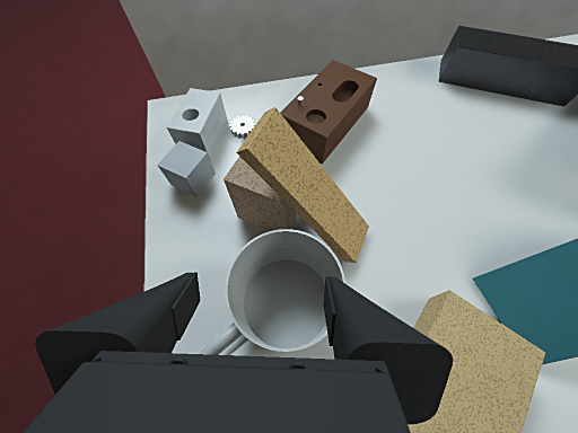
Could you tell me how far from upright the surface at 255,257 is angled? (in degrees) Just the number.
1
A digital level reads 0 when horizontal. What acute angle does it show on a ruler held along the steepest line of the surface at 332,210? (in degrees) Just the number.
48
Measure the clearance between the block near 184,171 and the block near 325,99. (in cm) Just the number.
8.6
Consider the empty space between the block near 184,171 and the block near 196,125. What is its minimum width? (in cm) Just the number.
0.5
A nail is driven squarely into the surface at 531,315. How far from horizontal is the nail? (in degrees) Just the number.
51
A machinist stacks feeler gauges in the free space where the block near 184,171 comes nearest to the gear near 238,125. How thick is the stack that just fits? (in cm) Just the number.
5.6
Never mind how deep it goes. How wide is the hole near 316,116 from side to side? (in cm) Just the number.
2.2
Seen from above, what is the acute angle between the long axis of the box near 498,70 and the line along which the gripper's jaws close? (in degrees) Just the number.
16
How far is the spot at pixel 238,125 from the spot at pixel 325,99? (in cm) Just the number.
10.8
